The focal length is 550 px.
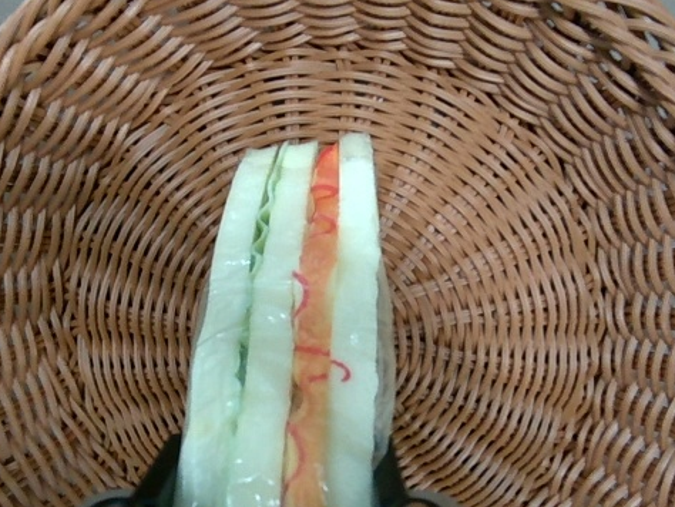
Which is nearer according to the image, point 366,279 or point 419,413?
point 366,279

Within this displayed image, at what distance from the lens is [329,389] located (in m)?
0.14

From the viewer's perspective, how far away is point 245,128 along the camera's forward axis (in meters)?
0.21

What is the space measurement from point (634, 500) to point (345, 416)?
0.13 m

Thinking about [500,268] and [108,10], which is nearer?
[108,10]

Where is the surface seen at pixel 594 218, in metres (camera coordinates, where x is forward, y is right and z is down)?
(0.212, 0.097, -0.013)

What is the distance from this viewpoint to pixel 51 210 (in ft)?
0.69

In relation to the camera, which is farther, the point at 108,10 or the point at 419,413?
the point at 419,413

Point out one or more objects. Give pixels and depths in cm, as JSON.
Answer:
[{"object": "basket", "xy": [577, 262], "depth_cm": 21.6}, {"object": "sandwich", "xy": [294, 378], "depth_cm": 14.2}]

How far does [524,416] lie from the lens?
0.22 m

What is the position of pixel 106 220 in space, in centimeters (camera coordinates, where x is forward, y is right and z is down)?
(21.9, -9.3, -1.3)

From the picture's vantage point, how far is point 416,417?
0.23 meters

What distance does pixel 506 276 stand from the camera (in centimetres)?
21.7

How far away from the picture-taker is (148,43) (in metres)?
0.19

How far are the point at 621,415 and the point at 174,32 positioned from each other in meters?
0.21

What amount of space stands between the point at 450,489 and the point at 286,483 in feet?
0.41

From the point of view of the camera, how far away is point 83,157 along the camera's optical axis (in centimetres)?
20.8

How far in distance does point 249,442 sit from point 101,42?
13.7cm
